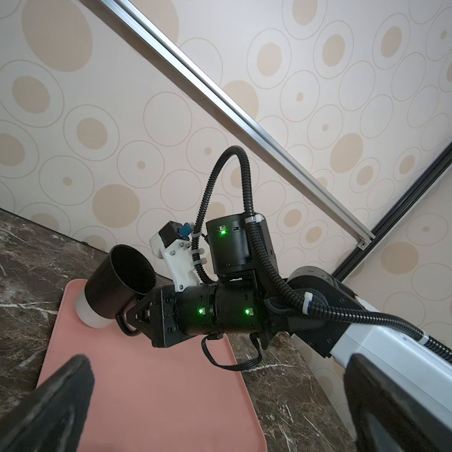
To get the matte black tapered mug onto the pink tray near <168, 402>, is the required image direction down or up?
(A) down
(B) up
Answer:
A
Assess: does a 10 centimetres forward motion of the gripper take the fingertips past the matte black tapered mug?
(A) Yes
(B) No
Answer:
B
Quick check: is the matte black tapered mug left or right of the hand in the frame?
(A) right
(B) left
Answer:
B
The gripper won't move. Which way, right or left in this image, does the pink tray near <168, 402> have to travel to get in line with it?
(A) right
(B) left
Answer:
A
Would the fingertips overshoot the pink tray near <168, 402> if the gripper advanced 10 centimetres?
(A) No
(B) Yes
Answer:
A
